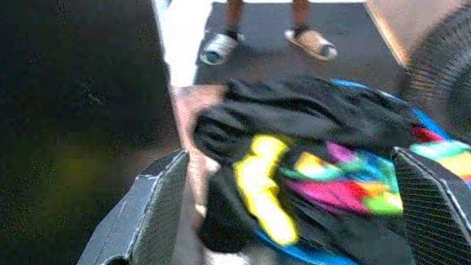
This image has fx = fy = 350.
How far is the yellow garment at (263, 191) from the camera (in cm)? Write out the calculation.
True size ≈ 10.7 cm
Endpoints: (258, 136), (268, 235)
Apparent size = √((268 - 258)² + (235 - 136)²) = 100 px
Depth = focal length · true size / apparent size = 350 · 10.7 / 100 = 37.4 cm
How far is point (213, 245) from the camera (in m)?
0.410
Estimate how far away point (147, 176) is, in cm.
9.1
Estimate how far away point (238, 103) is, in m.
0.412
